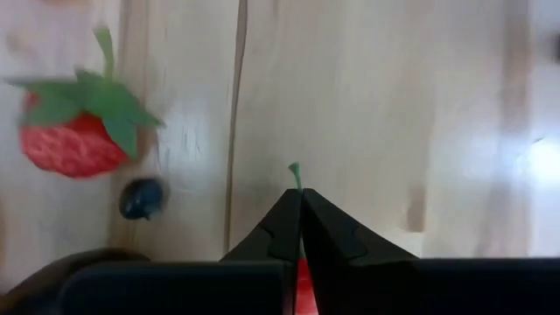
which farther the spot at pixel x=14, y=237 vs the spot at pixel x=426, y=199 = spot at pixel x=426, y=199
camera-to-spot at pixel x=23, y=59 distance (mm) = 99
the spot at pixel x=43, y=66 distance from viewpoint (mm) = 100
